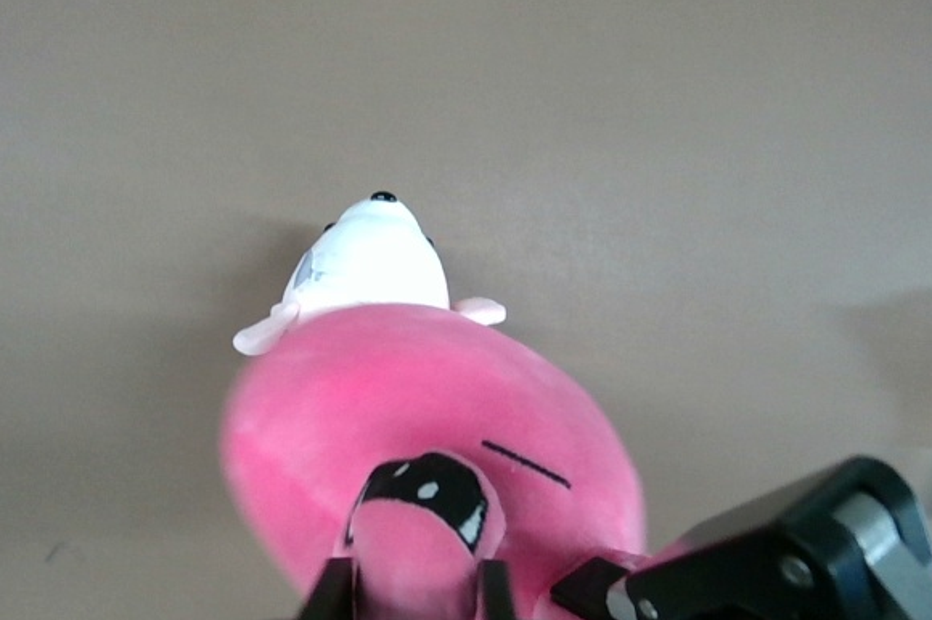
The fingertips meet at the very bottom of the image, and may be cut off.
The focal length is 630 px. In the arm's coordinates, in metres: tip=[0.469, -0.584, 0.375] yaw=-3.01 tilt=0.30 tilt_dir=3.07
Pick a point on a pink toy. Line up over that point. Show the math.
Pink toy: pixel (397, 439)
Going straight down, the gripper lands at: (415, 618)
Offset right in the image ≈ 0.003 m
Offset up in the image ≈ 0.041 m
Image right, in the arm's axes = (cos(yaw), sin(yaw)) = (cos(-3.01), sin(-3.01)) = (-0.991, -0.131)
Image up, in the arm's axes = (-sin(yaw), cos(yaw)) = (0.131, -0.991)
Move = offset right × image right + offset up × image up = 0.003 × (-0.991, -0.131) + 0.041 × (0.131, -0.991) = (0.002, -0.041) m
Goal = tip + move = (0.469, -0.584) + (0.002, -0.041) = (0.471, -0.625) m
Distance to move = √(0.002² + (-0.041)²) = 0.041 m
Lined up before moving (within 0.02 m)? 0.041 ≥ 0.02, so no
